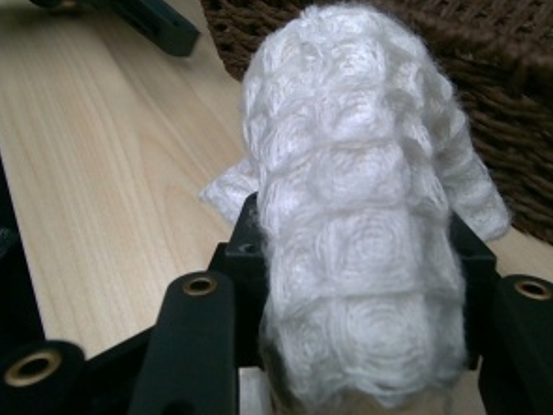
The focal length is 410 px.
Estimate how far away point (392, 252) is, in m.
0.061
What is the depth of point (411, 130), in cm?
7.2
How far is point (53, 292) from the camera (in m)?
0.167
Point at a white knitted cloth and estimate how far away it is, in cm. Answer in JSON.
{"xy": [360, 168], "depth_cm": 6.6}
